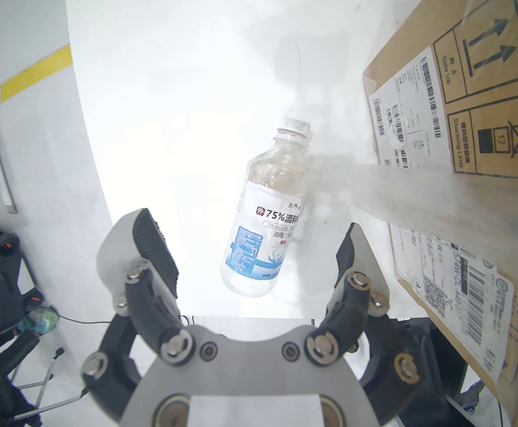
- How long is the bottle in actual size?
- 173 millimeters
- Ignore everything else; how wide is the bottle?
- 57 millimeters
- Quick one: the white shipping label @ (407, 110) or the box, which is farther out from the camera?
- the white shipping label
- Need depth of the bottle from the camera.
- 170 millimeters
